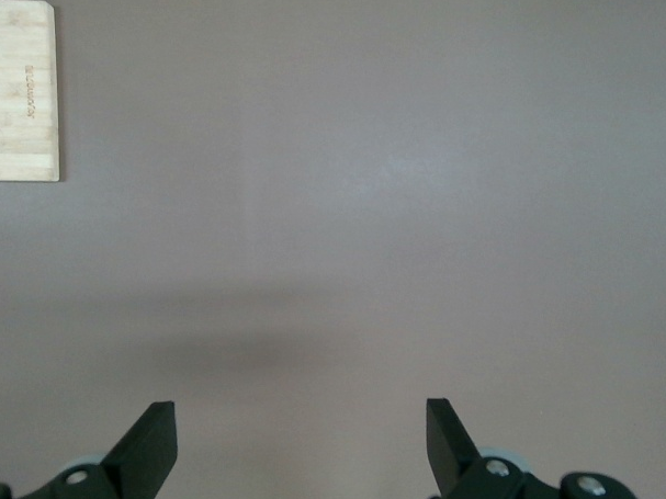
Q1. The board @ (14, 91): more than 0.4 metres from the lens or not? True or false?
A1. true

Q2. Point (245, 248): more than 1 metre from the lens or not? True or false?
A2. false

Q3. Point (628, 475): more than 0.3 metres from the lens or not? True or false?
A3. true

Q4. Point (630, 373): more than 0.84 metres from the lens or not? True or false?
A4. false

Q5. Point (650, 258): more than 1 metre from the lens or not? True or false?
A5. false

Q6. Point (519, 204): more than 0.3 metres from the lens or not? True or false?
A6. true

